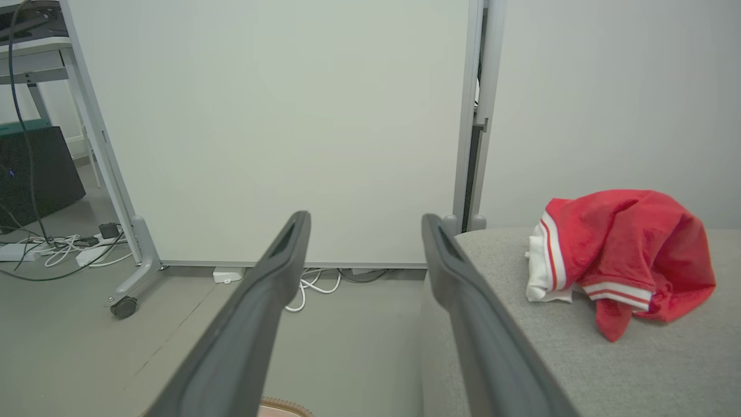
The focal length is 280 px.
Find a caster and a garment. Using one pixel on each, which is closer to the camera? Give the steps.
Caster: at (124, 307), depth: about 79.2 cm
Garment: at (618, 241), depth: about 24.9 cm
Depths: 24.9 < 79.2
Closer: garment
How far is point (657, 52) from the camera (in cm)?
58.1
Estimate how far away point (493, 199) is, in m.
0.767
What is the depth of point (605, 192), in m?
0.292
